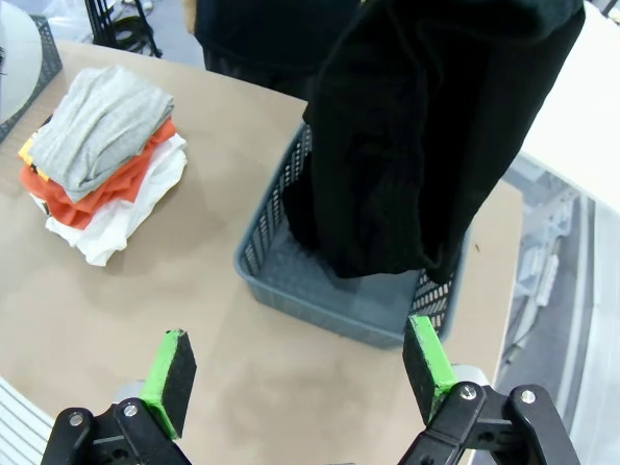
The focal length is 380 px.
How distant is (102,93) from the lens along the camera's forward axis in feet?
1.345

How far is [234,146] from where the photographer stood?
21.74 inches

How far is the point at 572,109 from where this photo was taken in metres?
0.707

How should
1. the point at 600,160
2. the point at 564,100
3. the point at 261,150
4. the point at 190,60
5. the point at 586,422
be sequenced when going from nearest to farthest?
the point at 261,150
the point at 600,160
the point at 564,100
the point at 586,422
the point at 190,60

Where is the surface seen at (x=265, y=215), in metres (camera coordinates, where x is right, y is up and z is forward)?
(-0.048, 0.018, 0.402)

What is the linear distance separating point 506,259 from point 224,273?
0.410m

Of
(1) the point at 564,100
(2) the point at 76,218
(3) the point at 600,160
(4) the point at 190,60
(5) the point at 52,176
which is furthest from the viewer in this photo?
(4) the point at 190,60

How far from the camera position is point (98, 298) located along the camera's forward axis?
1.449 feet

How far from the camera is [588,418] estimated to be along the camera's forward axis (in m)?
1.107

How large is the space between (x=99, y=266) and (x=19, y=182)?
238 millimetres

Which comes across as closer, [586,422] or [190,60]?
[586,422]

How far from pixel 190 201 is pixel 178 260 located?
0.283ft

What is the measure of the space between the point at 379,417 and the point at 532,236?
1431mm

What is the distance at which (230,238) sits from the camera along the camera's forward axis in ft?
1.621

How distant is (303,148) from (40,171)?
35.7cm

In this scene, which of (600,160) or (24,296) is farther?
(600,160)

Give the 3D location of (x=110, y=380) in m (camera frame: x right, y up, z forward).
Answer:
(-0.250, -0.183, 0.404)

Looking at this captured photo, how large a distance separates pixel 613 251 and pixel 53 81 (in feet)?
7.038

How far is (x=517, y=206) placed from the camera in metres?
0.561

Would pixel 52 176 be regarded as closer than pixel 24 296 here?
Yes

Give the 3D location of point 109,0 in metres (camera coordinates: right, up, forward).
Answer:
(-1.283, 1.482, 1.854)

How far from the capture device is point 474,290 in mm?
496

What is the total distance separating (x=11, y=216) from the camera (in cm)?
47.0
